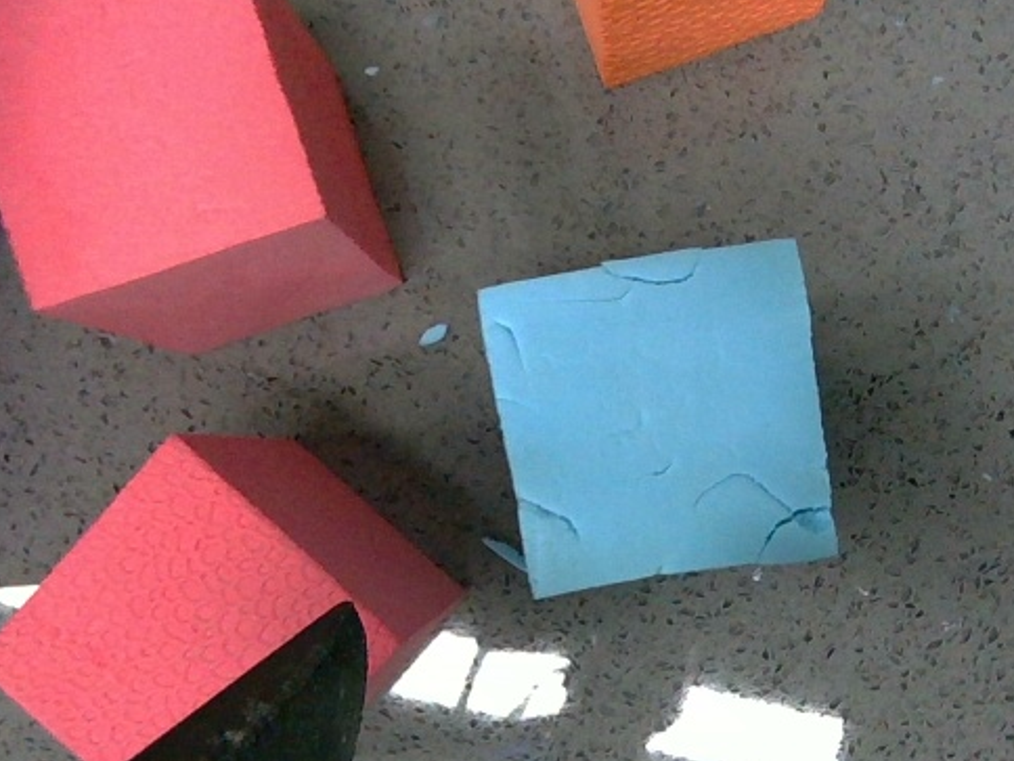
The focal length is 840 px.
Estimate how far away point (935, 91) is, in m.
0.22
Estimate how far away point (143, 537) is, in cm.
15.4
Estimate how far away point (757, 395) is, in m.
0.15
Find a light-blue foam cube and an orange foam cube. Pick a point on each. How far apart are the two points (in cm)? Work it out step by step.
Light-blue foam cube: at (660, 416), depth ≈ 15.5 cm
Orange foam cube: at (692, 13), depth ≈ 19.2 cm
Gap in the image plane ≈ 9.7 cm
Depth gap = 19.2 − 15.5 = 3.7 cm
Straight-line distance = √(gap in the image plane² + depth gap²) = √(9.7² + 3.7²) = 10.4 cm
